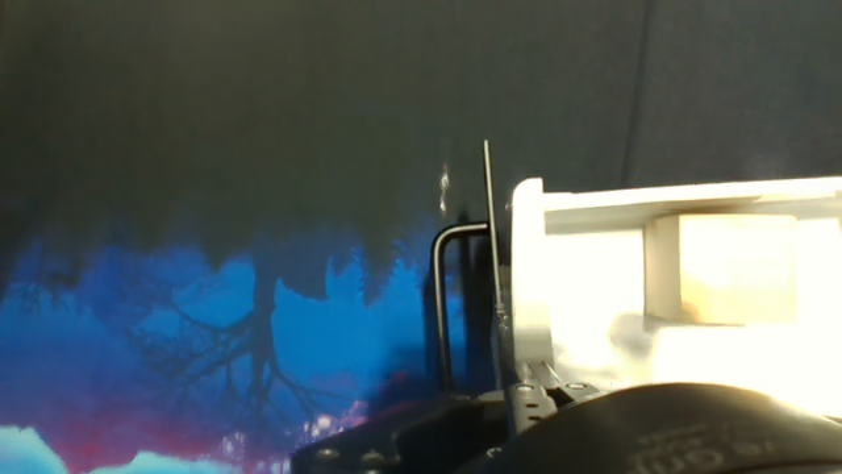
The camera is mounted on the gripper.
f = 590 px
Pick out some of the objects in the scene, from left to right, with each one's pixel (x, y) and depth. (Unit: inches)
black metal handle: [449, 233]; 15.7 in
white box: [579, 304]; 12.0 in
wooden block: [701, 269]; 10.1 in

